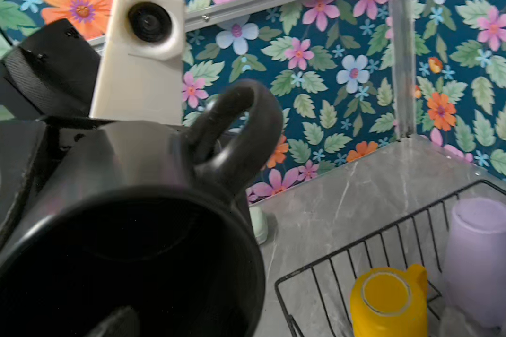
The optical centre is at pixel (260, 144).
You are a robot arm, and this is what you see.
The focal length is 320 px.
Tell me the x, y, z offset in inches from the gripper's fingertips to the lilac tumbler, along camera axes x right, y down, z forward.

(8.5, 3.0, 10.2)

